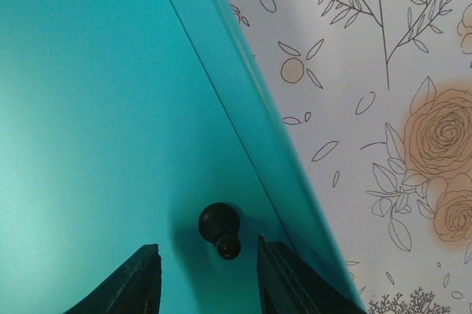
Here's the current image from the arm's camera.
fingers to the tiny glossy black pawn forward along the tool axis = 0.015 m
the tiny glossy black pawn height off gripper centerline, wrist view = 0.006 m up
